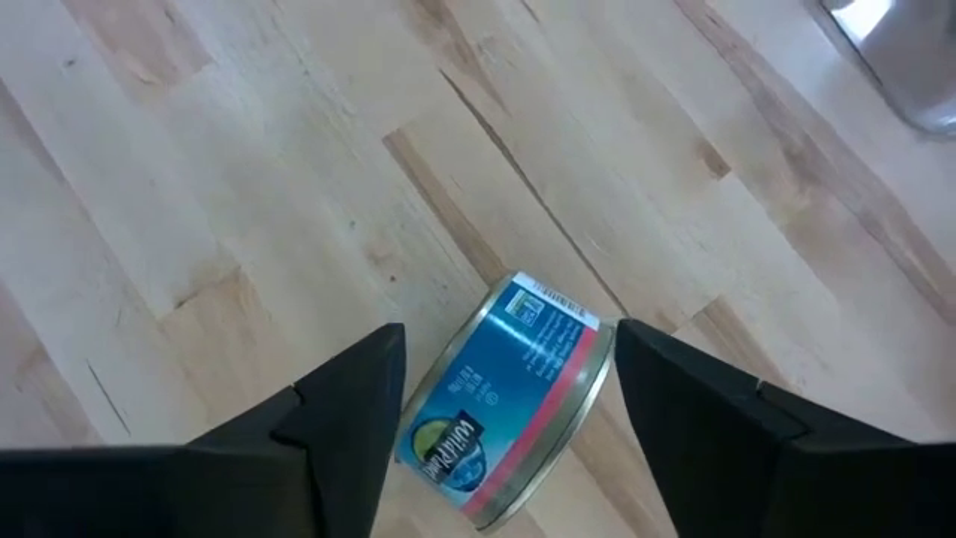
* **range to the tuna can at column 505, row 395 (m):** 0.141
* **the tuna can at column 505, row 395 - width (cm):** 4.4
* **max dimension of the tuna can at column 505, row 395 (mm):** 74
